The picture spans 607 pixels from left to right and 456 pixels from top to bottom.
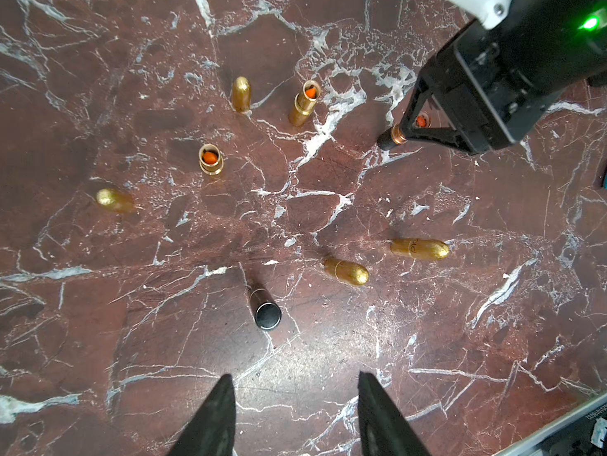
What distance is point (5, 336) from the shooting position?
22.4 cm

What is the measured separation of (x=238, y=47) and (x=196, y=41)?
0.130 feet

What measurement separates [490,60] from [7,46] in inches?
14.47

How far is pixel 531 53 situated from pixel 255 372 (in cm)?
30.8

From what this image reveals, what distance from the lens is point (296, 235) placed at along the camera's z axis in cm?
29.0

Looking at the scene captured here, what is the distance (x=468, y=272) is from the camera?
1.131 feet

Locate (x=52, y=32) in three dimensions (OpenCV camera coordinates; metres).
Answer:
(-0.219, -0.159, 0.235)

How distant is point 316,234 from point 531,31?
0.684ft

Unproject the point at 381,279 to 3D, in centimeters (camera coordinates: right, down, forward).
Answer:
(8.7, 5.5, 31.4)

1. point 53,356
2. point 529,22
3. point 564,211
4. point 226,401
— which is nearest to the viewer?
point 226,401

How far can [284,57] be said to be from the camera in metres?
0.29

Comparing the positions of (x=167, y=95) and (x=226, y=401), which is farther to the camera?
(x=167, y=95)

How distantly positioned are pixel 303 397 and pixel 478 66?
0.30 meters

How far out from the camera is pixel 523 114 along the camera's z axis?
6.54 inches

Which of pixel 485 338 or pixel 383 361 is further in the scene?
pixel 485 338

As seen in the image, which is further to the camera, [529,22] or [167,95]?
[167,95]

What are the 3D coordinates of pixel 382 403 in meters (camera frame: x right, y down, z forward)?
(0.022, 0.046, 0.078)

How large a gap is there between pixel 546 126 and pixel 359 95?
10.74 inches

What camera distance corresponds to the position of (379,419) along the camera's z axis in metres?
0.07

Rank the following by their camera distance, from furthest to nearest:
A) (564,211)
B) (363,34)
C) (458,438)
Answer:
(564,211) > (458,438) > (363,34)

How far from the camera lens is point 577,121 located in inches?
15.52

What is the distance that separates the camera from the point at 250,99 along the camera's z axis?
10.41 inches

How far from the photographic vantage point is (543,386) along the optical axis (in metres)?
0.37
